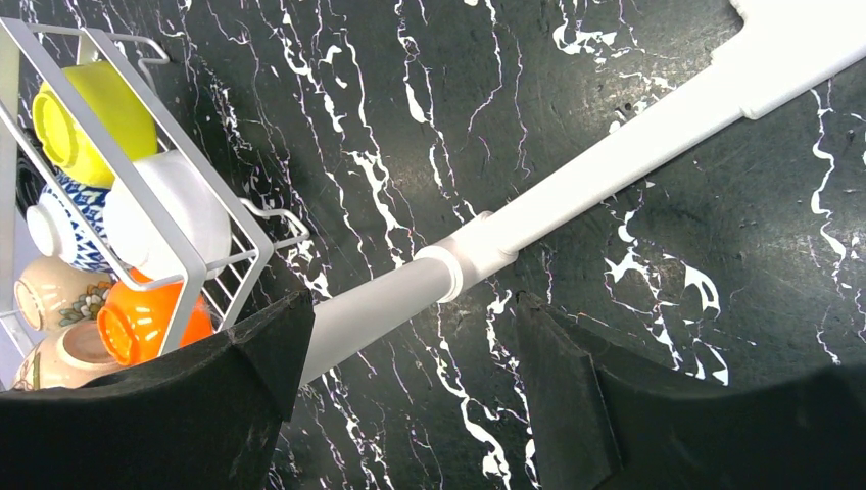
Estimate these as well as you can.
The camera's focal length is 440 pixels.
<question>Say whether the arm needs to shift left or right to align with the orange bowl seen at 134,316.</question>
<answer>left</answer>
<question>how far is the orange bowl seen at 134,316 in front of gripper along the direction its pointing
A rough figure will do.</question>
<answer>approx. 12cm</answer>
